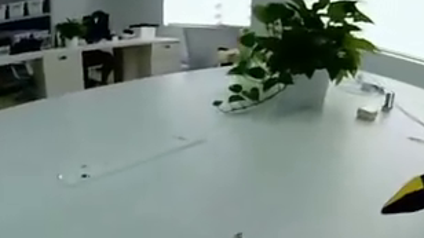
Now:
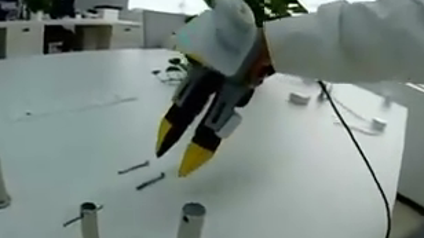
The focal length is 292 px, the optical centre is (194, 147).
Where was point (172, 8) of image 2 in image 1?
[209, 20]
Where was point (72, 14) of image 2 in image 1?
[108, 37]
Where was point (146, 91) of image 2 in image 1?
[213, 130]
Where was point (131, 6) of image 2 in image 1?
[166, 21]
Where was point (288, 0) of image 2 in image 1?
[347, 9]
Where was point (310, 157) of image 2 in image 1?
hidden
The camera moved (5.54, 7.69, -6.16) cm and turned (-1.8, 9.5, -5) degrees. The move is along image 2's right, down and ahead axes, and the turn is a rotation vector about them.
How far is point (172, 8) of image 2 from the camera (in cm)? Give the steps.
In image 1: (209, 20)
Lens distortion: too large to triangulate
Depth by eye ≈ 347.0 cm
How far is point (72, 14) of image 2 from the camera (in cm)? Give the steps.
In image 1: (108, 37)
Lens distortion: too large to triangulate
Depth by eye ≈ 329.9 cm
